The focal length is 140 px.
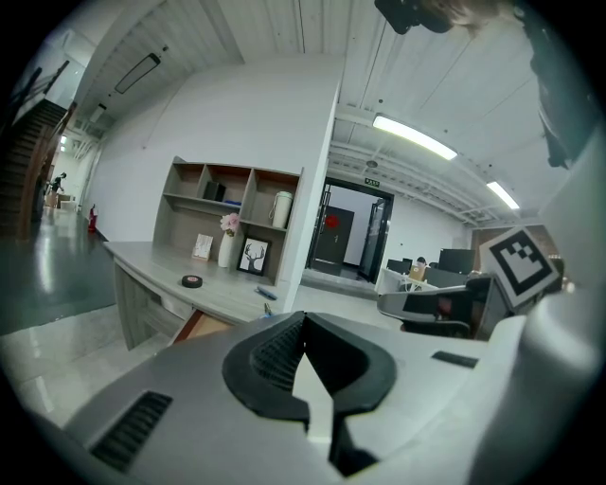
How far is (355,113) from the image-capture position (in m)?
1.486

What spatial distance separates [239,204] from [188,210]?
402mm

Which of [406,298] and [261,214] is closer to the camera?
[406,298]

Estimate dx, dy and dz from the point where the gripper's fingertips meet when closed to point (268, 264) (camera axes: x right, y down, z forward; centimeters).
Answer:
(-19.2, 8.0, 68.4)

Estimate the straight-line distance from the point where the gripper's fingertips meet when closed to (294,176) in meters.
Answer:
0.676

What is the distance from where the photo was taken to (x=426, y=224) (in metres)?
3.164

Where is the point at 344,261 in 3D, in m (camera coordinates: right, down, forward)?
(1.257, 0.596, 4.017)

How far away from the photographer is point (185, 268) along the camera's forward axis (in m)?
0.536

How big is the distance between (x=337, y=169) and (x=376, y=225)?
183.9 centimetres

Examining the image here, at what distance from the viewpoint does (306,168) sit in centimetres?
78.0

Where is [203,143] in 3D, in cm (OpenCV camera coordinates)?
(-74.7, -75.1, 84.0)

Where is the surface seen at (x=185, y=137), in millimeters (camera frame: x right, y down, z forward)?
(-995, -894, 862)

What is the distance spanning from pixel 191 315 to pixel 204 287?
110mm

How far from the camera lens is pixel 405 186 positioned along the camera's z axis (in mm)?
2929

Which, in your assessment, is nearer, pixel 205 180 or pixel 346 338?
pixel 346 338

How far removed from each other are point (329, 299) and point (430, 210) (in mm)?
3700

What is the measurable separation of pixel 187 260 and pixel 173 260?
80mm

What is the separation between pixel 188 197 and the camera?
0.670 metres

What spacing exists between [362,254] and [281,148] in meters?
3.808

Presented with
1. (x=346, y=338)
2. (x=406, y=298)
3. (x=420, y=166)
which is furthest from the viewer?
(x=420, y=166)

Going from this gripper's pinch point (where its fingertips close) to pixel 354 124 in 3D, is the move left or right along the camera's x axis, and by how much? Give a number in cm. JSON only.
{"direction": "right", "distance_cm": 82.4}

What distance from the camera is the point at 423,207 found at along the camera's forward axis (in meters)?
3.165

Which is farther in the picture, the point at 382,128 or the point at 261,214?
the point at 382,128

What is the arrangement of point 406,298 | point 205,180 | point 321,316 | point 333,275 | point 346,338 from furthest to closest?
point 333,275
point 205,180
point 406,298
point 321,316
point 346,338

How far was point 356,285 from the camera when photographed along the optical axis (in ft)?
10.580

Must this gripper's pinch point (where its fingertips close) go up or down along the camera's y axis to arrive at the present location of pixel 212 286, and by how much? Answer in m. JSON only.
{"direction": "down", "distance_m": 0.115}

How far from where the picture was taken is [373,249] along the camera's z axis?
351.3cm
